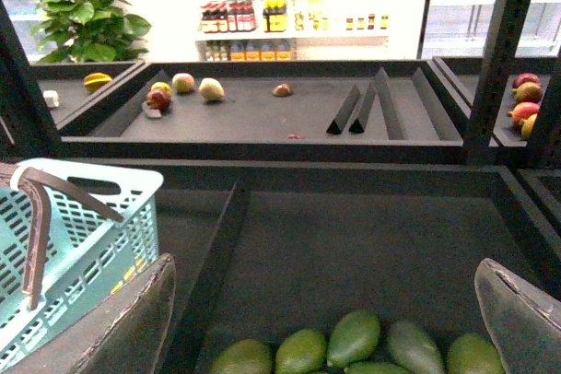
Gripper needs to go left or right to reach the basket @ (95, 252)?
Relative to the gripper, the basket @ (95, 252) is on the left.

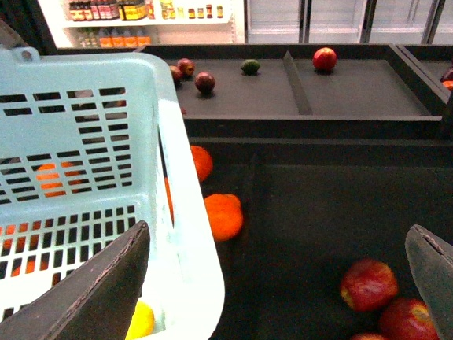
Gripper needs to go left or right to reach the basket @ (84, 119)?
Relative to the gripper, the basket @ (84, 119) is on the left.

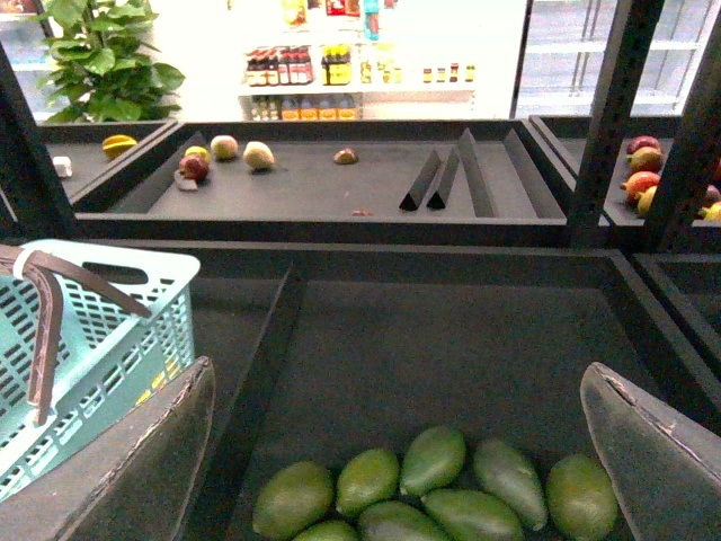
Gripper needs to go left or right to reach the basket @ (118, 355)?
Relative to the gripper, the basket @ (118, 355) is on the left.

